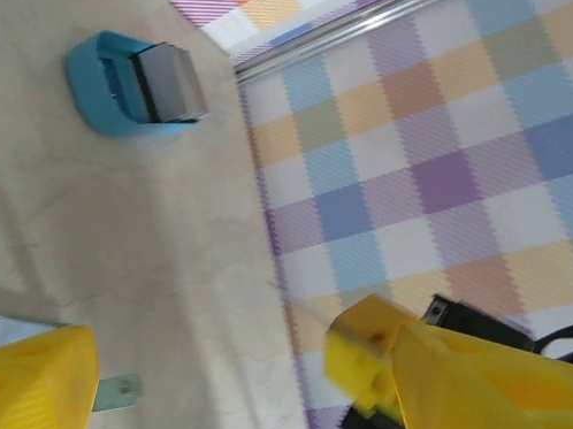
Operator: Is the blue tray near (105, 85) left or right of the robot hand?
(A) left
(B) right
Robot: A
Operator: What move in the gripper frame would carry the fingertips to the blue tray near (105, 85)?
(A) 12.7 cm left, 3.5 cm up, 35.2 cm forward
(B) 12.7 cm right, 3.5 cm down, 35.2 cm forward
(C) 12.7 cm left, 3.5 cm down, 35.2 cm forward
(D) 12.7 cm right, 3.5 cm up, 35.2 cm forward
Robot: C
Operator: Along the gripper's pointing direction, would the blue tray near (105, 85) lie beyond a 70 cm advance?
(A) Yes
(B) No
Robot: B
